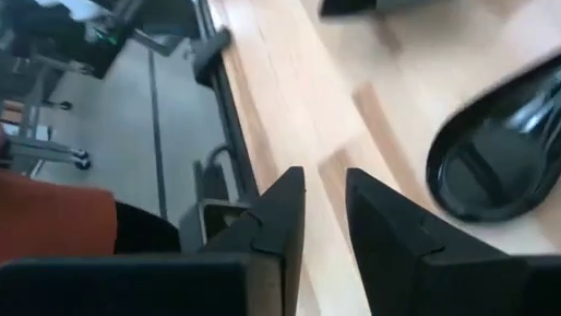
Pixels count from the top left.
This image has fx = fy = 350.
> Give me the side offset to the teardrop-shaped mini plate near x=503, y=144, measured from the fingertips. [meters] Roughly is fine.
right 0.08 metres
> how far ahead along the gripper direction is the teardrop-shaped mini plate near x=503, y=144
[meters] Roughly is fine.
0.04 metres
